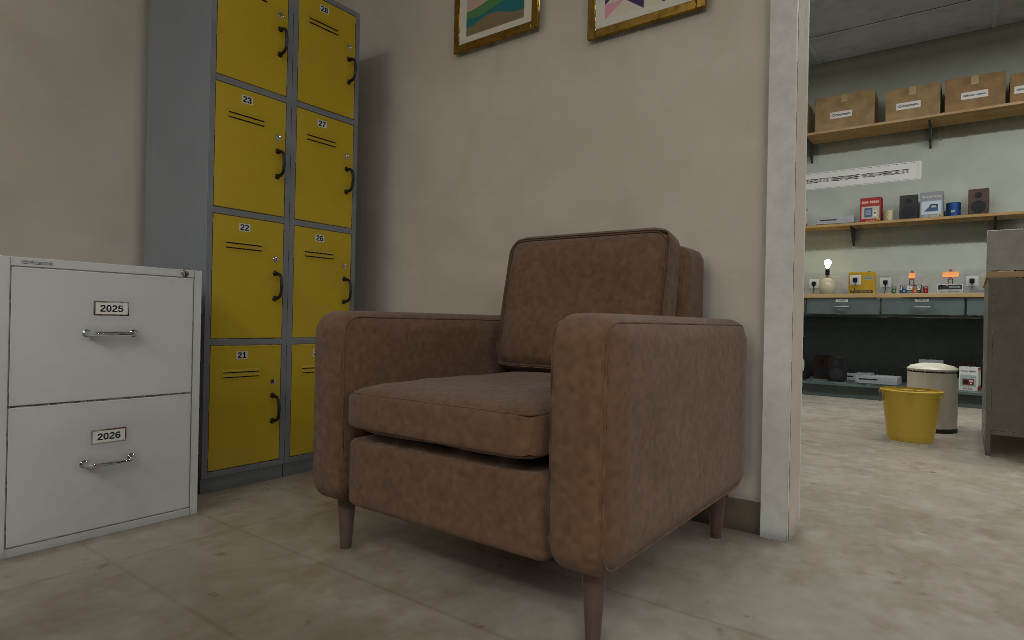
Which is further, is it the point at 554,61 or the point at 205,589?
the point at 554,61

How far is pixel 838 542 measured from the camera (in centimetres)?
166.1

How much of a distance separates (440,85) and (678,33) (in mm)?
994

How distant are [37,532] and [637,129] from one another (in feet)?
6.452

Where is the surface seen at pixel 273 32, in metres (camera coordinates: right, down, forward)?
(-0.837, -1.009, 2.151)

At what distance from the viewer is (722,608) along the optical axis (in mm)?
1260

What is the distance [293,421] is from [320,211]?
789mm

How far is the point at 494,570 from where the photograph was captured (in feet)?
4.686

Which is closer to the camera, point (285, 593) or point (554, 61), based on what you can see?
point (285, 593)

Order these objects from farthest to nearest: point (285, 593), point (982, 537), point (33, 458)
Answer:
point (982, 537), point (33, 458), point (285, 593)

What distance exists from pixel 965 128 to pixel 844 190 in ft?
3.202

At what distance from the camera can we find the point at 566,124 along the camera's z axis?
6.910 feet

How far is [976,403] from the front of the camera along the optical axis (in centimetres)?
457.2

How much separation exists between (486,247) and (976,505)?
1887 millimetres

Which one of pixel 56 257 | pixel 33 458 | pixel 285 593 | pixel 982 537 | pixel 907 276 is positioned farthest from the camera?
pixel 907 276

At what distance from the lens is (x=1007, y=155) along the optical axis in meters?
4.913

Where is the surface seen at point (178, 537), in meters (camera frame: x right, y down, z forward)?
(-0.869, 0.567, 1.598)

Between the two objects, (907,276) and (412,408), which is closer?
(412,408)

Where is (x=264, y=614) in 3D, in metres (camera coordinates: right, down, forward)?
(-0.483, 0.574, 1.195)

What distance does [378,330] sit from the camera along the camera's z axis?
5.018 feet

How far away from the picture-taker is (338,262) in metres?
2.388

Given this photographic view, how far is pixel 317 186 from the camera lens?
2.306 m

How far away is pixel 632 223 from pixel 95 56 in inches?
75.82
